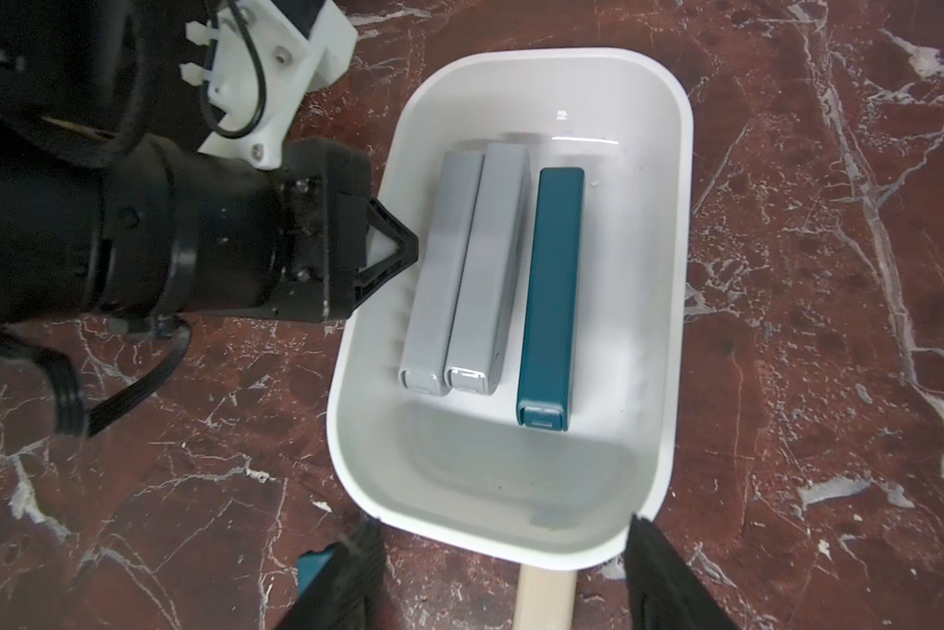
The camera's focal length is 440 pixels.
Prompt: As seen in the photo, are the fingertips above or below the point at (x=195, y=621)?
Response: Above

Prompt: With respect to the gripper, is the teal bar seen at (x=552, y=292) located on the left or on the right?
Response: Right

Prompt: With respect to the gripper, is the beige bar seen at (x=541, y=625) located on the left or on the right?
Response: Right

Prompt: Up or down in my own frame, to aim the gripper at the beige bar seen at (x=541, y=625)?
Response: Down

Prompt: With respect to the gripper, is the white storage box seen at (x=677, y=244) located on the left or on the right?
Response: Right

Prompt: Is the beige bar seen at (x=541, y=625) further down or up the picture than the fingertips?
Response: Down

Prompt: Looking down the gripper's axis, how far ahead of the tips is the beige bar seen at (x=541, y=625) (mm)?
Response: Approximately 56 mm

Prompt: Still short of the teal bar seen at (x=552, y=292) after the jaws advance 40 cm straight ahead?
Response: No

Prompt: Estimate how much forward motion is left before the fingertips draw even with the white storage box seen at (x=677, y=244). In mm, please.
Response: Approximately 131 mm

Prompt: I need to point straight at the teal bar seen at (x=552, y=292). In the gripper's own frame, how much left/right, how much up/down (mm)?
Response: Right: 27 mm, down: 21 mm

